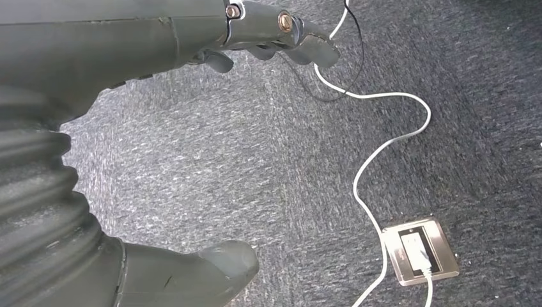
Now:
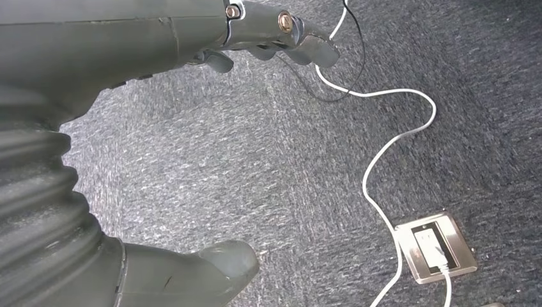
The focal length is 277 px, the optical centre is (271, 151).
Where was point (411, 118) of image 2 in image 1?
[405, 122]
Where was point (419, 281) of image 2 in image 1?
[402, 283]
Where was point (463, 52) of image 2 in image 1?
[462, 58]
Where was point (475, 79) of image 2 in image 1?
[471, 87]
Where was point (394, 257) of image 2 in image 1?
[379, 258]
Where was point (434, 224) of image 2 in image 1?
[421, 228]
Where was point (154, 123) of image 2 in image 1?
[151, 113]
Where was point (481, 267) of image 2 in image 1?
[463, 272]
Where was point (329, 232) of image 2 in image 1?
[318, 231]
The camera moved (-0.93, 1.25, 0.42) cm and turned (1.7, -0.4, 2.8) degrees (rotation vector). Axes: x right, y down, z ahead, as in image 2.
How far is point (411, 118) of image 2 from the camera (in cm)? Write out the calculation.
Match in image 1: (405, 122)
Lens distortion: small
Without the rotation = (405, 122) rotated by (-1.7, 0.4, -2.8) degrees = (406, 124)
Shift in y = 124 - 118 = 6 px, too small to triangulate
Estimated depth ≈ 62.3 cm
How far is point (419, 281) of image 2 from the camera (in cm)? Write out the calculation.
Match in image 1: (402, 283)
Lens distortion: small
Without the rotation = (402, 283) rotated by (-1.7, 0.4, -2.8) degrees = (413, 287)
Shift in x = 413 - 419 = -6 px, too small to triangulate
Estimated depth ≈ 50.7 cm
